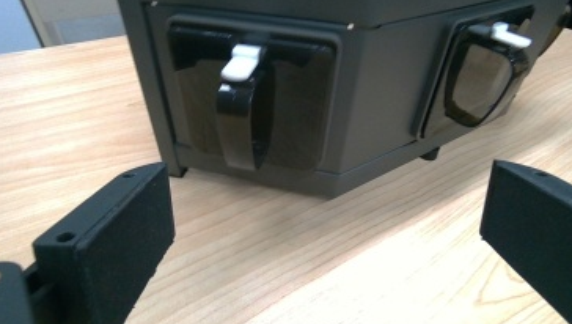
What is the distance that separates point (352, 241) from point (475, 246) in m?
0.07

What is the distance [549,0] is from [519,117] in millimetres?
114

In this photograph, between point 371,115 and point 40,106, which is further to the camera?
point 40,106

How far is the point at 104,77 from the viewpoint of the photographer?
12.75 inches

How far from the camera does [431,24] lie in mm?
150

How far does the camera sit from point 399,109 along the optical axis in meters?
0.18

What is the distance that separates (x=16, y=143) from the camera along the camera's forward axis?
238mm

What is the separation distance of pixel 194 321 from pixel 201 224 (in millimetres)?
53

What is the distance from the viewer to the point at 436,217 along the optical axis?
0.19 metres

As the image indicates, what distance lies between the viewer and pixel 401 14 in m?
0.14

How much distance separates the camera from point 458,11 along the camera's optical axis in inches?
6.06

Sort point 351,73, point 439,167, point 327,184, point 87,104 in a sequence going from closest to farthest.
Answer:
point 351,73
point 327,184
point 439,167
point 87,104

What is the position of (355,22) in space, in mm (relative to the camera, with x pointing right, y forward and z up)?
(27, 130, 53)

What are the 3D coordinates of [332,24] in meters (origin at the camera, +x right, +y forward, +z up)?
(0.018, 0.132, 0.054)

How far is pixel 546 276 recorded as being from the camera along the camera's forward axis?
0.244 feet

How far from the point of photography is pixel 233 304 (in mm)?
150

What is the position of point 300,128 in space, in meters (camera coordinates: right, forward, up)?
(0.007, 0.161, 0.016)

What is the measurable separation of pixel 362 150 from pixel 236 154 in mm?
68

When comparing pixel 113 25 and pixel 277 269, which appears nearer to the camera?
pixel 277 269

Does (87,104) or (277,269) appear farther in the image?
(87,104)

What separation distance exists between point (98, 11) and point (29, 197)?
1398 millimetres

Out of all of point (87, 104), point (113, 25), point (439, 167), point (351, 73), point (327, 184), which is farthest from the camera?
point (113, 25)

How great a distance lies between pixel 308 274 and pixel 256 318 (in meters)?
0.03
